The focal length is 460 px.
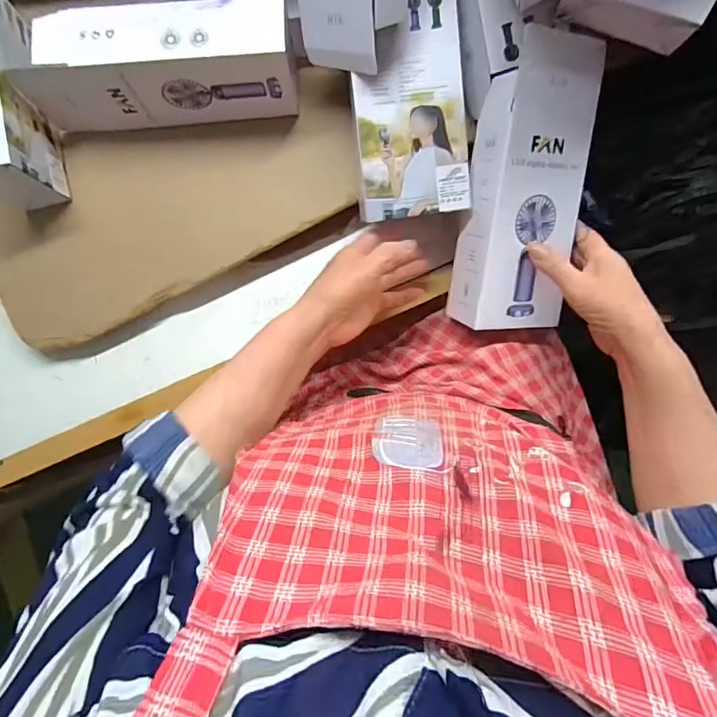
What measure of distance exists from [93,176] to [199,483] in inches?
13.31

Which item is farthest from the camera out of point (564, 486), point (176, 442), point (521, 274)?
point (521, 274)

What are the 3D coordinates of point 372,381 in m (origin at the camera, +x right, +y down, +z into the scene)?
(0.013, 0.022, 0.516)

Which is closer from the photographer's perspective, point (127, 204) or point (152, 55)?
point (152, 55)

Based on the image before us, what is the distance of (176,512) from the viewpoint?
1.044 ft

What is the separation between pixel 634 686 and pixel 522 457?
0.120 metres

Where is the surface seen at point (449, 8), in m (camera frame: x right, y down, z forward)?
(0.076, -0.296, 0.367)

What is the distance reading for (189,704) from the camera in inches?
6.80

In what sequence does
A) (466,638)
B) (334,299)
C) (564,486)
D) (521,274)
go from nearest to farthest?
(466,638) → (564,486) → (334,299) → (521,274)

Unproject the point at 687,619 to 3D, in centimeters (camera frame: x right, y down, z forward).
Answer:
(14.2, 11.2, 22.8)

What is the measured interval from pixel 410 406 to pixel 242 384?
0.430 feet

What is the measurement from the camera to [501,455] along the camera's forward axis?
299 millimetres

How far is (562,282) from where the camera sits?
0.407 metres

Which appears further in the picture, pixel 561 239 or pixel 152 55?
pixel 561 239

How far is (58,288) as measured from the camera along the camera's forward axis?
0.439 m

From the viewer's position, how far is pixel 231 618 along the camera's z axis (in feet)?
0.652

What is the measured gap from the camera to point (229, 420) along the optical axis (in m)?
0.345

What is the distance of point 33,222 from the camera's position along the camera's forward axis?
436 millimetres

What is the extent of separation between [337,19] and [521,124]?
17.1 cm

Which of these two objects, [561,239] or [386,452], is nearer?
[386,452]

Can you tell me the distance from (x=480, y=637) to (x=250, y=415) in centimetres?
21.5

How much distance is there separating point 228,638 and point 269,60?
411mm

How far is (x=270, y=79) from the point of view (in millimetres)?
387
